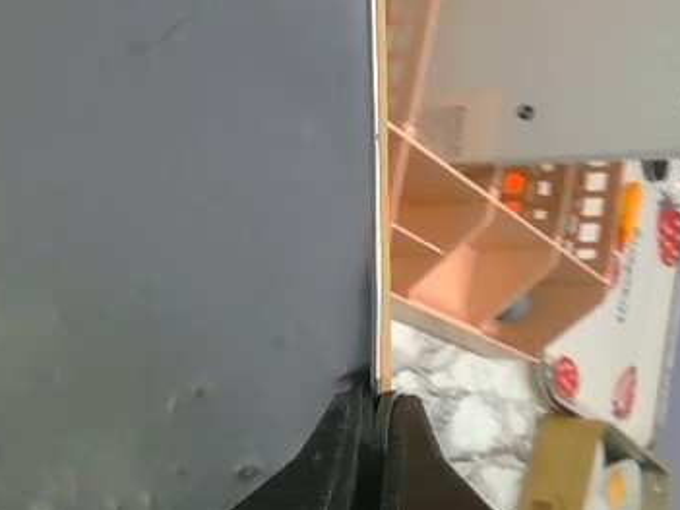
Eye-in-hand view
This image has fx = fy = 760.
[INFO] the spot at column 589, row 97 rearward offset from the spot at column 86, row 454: 20.7 centimetres
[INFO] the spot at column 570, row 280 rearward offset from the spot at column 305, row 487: 44.8 centimetres
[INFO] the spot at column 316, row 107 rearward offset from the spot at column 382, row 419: 3.4 centimetres
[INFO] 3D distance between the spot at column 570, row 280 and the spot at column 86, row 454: 42.8 centimetres
